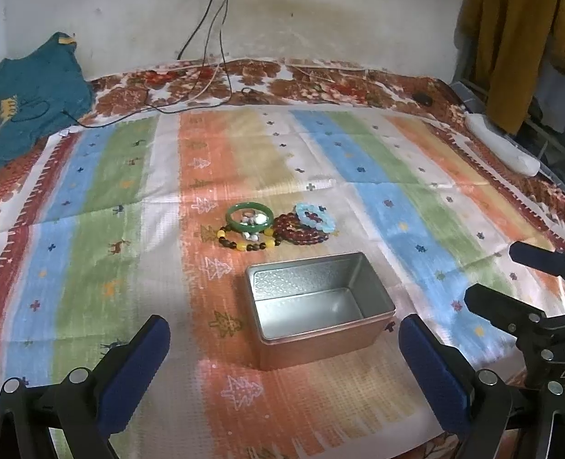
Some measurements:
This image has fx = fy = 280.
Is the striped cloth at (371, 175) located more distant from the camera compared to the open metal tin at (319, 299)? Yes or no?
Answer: yes
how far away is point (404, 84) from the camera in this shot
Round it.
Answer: Maybe 106 centimeters.
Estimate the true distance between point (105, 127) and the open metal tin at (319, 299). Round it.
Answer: Close to 71 centimeters.
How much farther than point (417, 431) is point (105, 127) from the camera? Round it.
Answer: Around 43 centimeters deeper.
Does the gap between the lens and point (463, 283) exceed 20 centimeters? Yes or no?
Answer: yes
